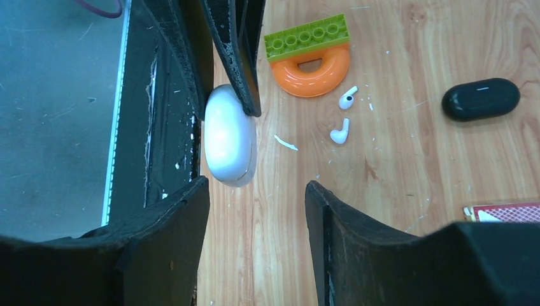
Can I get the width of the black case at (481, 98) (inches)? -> 1.5
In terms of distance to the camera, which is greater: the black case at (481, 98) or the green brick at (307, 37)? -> green brick
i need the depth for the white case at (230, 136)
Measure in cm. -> 12.9
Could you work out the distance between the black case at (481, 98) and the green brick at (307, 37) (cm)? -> 19.0
